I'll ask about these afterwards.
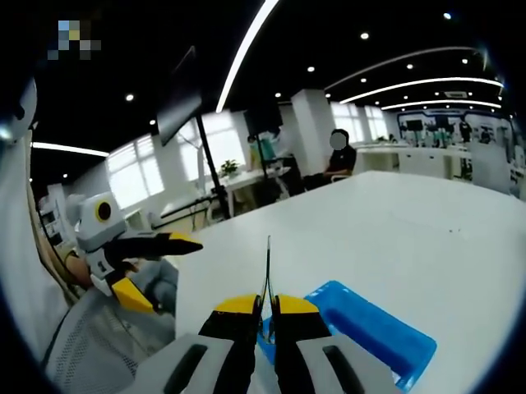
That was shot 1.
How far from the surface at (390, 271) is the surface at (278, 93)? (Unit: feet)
14.5 feet
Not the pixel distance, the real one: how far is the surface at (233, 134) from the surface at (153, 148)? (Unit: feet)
6.4 feet
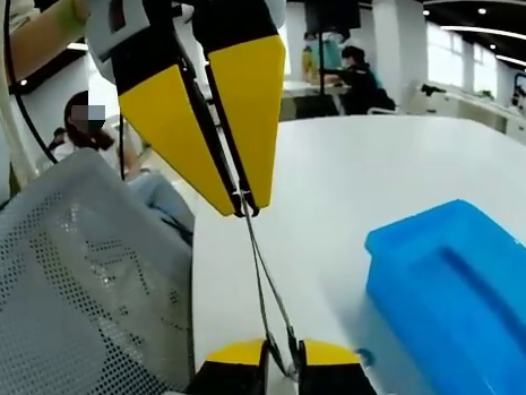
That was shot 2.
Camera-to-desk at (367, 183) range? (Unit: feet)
1.0 feet
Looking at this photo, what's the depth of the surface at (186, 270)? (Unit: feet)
0.7 feet
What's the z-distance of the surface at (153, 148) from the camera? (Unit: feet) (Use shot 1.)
10.6 feet
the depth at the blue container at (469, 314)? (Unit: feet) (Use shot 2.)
0.4 feet
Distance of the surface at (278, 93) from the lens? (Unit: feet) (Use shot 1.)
11.5 feet
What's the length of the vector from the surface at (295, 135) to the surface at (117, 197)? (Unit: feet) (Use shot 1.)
15.4 feet
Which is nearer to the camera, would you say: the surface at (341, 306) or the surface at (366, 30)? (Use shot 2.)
The surface at (341, 306)
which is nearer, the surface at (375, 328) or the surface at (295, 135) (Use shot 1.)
The surface at (375, 328)
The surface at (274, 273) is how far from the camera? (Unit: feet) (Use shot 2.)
0.6 feet
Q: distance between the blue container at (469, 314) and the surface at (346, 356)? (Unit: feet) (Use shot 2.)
0.4 feet
